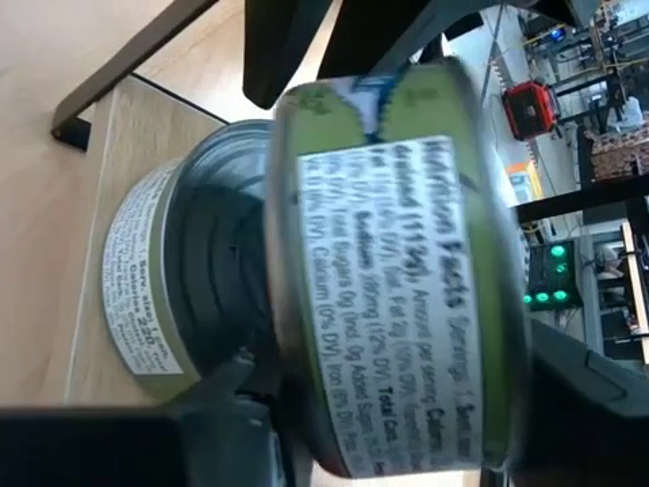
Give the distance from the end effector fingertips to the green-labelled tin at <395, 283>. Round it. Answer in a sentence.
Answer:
The straight-line distance between the gripper tips and the green-labelled tin at <395, 283> is 4 centimetres.
